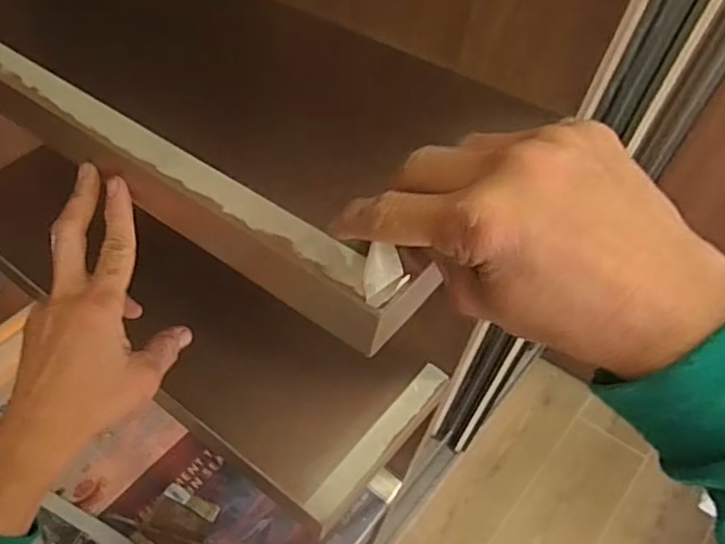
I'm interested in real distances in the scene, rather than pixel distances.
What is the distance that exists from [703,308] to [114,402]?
0.923 feet

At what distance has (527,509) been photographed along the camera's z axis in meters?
1.547

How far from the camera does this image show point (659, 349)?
0.770 feet

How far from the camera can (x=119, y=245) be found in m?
0.353

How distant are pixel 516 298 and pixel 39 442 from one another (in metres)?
0.258

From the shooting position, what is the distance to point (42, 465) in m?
0.305

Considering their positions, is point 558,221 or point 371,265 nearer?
point 558,221

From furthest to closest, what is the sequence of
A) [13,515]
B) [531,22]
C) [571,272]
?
[531,22]
[13,515]
[571,272]

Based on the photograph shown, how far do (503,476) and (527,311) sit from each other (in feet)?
4.726

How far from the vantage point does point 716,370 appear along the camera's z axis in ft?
0.757

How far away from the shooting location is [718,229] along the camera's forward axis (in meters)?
1.404

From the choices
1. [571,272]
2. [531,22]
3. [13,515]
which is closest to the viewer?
[571,272]

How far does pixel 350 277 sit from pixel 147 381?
0.142 m

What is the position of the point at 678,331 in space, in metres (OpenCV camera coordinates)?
(0.105, 0.023, 0.234)

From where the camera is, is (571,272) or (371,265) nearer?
(571,272)

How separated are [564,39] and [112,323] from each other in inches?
11.89

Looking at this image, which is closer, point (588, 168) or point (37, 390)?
point (588, 168)

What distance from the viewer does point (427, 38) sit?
43.7cm

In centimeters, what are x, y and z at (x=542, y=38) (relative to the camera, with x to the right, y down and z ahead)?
(9.7, -12.9, 39.9)

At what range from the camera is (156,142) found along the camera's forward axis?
357 millimetres

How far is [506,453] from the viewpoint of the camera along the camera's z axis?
5.178ft

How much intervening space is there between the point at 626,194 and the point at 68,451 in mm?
293

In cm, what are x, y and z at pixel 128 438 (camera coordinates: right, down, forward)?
(-31.3, 22.3, 75.7)
